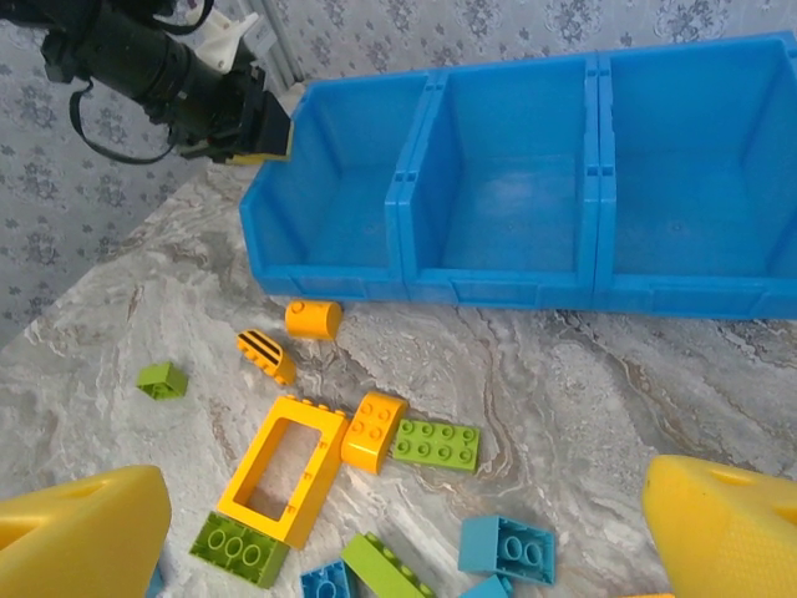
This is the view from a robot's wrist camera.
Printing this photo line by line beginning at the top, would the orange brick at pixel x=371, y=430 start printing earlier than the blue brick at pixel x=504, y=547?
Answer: yes
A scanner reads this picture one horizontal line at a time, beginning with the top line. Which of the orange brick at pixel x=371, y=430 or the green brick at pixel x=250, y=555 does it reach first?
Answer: the orange brick
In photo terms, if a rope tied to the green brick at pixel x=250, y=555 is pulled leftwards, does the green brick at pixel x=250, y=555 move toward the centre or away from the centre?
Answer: away from the centre
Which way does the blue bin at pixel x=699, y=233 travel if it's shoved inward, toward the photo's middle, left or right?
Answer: left
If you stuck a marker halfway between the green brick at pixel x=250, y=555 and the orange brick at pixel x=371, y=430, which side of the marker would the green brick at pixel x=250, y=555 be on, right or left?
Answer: left
